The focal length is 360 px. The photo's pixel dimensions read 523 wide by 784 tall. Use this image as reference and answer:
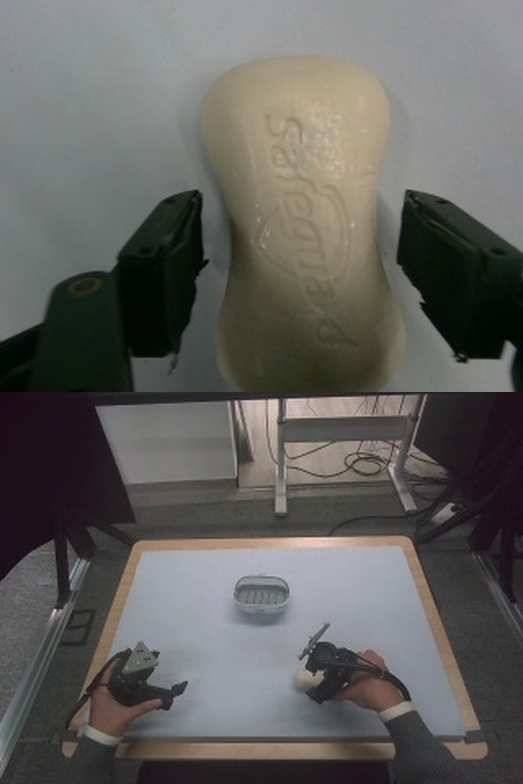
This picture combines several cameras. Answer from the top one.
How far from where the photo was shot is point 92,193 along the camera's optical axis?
0.116 meters

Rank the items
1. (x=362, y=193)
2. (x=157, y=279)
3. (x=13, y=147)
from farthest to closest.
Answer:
(x=13, y=147) > (x=362, y=193) > (x=157, y=279)

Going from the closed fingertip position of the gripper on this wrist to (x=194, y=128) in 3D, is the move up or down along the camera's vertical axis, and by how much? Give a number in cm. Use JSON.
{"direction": "up", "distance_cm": 2.8}

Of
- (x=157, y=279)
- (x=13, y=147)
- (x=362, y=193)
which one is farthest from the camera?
(x=13, y=147)

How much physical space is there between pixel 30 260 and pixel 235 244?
0.239 feet

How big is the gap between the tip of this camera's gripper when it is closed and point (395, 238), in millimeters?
34

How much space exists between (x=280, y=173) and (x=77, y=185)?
7.1 cm

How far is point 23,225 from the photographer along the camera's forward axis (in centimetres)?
11.5

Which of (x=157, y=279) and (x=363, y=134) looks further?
(x=363, y=134)

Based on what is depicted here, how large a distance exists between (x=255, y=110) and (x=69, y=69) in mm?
71

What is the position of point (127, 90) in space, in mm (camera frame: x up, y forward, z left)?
(34, 115, 43)

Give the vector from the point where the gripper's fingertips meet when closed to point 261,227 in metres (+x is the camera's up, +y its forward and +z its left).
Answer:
(-0.001, -0.027, 0.012)

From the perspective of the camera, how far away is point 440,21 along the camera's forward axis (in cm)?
11.5

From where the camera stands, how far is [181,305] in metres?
0.076

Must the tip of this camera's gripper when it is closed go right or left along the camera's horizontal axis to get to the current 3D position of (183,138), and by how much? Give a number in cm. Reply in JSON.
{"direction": "left", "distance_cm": 3.7}

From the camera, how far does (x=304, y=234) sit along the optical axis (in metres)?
0.084

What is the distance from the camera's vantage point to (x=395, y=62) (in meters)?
0.115

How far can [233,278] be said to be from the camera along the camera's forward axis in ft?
0.306

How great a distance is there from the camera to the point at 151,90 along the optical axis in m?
0.115

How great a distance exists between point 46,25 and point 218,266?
0.095 meters

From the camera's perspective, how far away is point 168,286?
69 mm

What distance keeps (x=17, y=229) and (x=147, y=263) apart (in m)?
0.076

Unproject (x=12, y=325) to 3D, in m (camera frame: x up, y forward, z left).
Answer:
(-0.042, 0.116, 0.080)

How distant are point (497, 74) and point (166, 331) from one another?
0.415 feet

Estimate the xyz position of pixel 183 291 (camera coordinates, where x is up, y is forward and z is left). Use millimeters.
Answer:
(-21, 78, 17)

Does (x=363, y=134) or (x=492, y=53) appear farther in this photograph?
(x=492, y=53)
